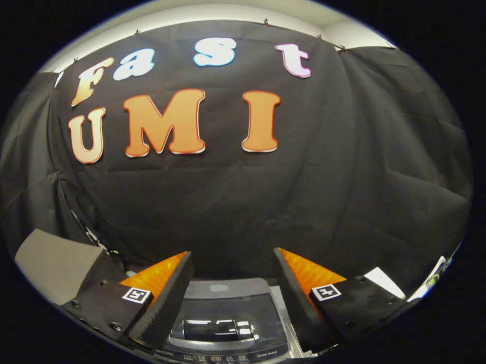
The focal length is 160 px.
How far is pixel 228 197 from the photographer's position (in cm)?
77.5

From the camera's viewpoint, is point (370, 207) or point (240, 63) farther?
point (370, 207)

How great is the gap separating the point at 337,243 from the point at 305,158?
68.2cm

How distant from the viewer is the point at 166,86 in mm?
538

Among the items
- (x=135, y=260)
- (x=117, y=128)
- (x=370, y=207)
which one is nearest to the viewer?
(x=117, y=128)

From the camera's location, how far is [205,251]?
0.865 meters

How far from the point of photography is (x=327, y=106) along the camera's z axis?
0.697 metres

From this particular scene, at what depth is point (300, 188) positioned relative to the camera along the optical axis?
83.4 cm

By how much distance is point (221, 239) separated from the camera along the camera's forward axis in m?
0.855

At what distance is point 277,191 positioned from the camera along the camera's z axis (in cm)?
81.3

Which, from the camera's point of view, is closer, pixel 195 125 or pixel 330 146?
pixel 195 125

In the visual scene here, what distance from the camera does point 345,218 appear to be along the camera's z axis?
841 millimetres

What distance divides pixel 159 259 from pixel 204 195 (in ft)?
2.119

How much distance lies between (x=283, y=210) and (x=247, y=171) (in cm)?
32.1

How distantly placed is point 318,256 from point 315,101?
3.785ft

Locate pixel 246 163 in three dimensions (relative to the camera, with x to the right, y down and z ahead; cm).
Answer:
(1.5, -9.3, 73.5)

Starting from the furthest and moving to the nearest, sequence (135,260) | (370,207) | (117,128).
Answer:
(135,260) > (370,207) > (117,128)

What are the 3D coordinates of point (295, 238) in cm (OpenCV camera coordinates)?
(34.1, 40.9, 95.4)

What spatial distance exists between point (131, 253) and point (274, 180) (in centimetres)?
108.2

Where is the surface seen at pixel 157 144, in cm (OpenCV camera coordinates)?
(-36.8, -19.1, 62.3)

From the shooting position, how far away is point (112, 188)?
0.643 meters

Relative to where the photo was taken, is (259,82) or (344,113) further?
(344,113)

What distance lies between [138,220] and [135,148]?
44.1cm
